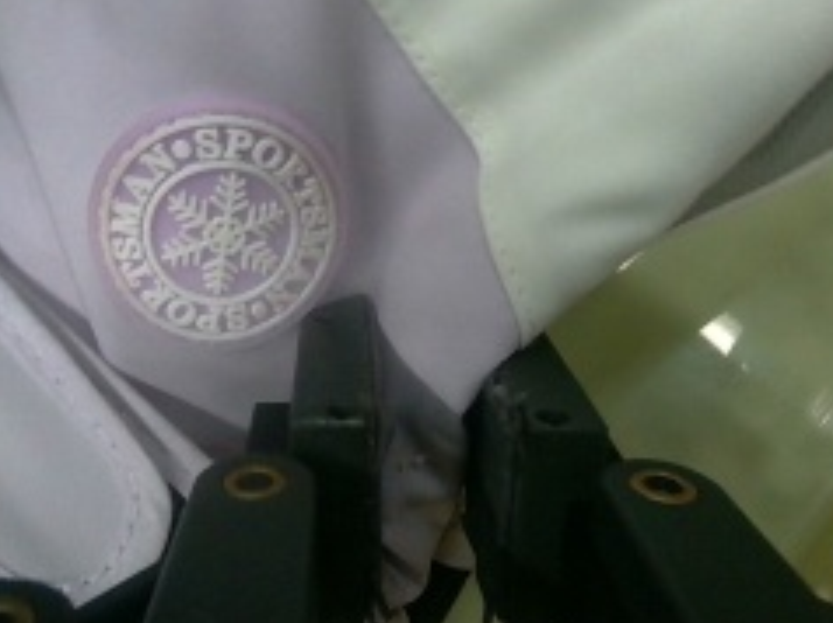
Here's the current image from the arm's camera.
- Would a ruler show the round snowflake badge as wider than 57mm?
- no
